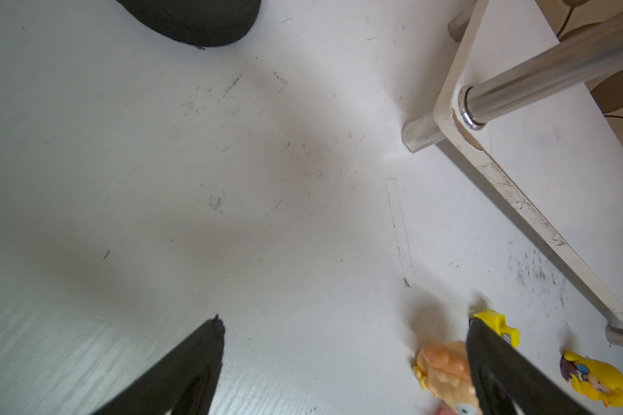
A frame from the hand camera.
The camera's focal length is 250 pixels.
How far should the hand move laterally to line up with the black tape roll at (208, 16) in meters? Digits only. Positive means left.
0.081

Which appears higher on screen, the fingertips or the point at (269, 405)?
the fingertips

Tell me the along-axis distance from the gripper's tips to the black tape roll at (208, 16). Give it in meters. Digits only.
0.111

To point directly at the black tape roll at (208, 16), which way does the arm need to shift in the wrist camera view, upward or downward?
up

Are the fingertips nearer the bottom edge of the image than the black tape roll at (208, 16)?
yes

